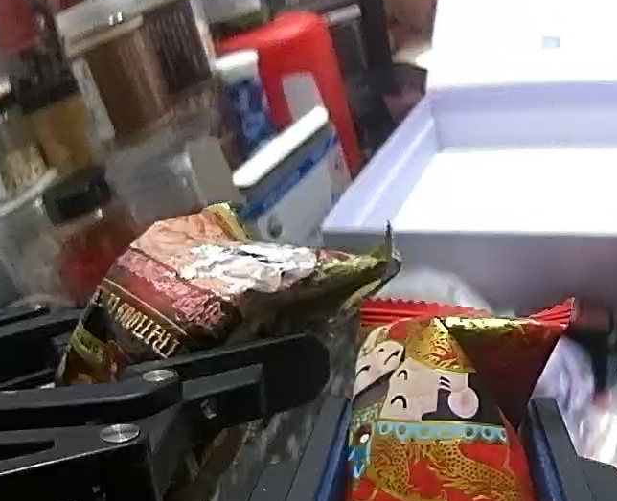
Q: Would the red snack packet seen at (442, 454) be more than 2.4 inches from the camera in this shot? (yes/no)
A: Yes
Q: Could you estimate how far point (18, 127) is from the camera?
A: 18.1 inches
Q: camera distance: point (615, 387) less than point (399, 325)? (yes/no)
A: No
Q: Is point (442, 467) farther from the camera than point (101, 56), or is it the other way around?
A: Point (101, 56)
